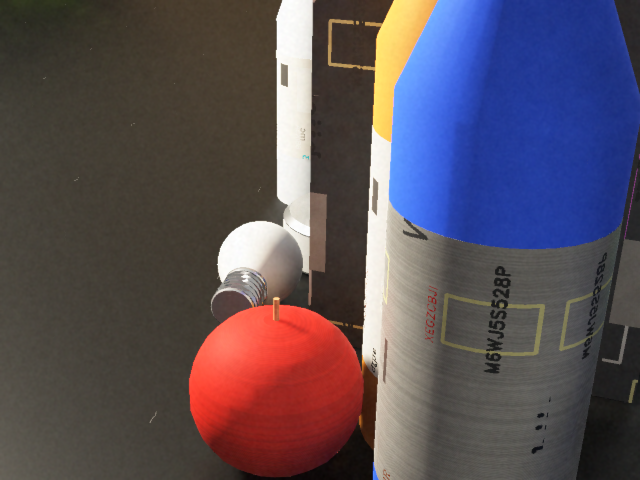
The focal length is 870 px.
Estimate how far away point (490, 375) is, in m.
0.272
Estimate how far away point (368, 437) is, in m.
0.405
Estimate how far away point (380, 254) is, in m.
0.362
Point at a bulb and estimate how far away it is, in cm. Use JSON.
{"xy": [256, 268], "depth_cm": 48.6}
